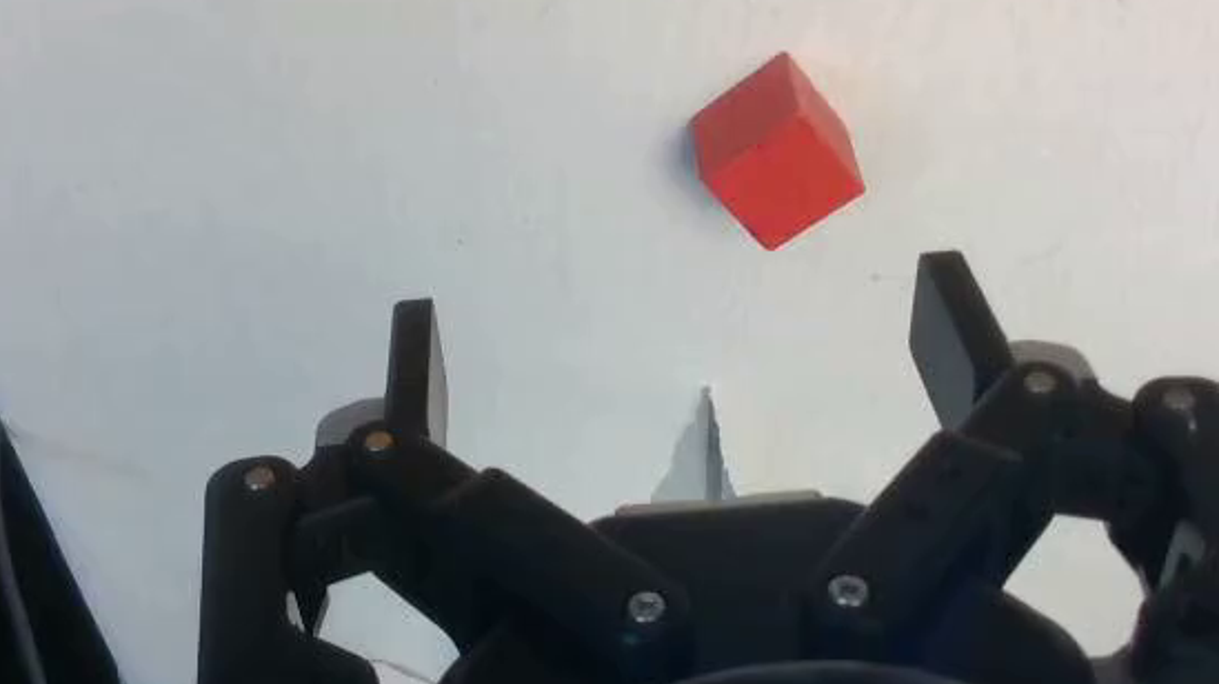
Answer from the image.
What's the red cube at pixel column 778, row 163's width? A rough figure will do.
6 cm
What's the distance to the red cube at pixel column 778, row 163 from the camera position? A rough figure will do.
55 cm
